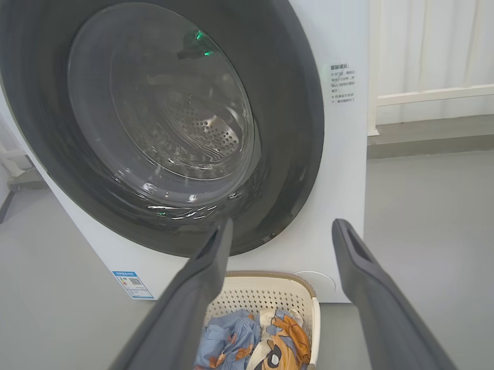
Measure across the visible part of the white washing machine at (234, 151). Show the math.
True size ≈ 53.9 cm
Edges: (27, 151), (365, 151)
Size in the image = 365 − 27 = 338 px
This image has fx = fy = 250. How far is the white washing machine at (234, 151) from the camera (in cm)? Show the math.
Depth = focal length × true size / size in the image = 250 × 53.9 / 338 = 39.9 cm
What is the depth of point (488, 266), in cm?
60.7
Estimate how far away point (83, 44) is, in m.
0.337
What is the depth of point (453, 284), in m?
0.585
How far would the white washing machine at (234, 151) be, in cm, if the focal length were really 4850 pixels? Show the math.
Depth = focal length × true size / size in the image = 4850 × 53.9 / 338 = 773.4 cm
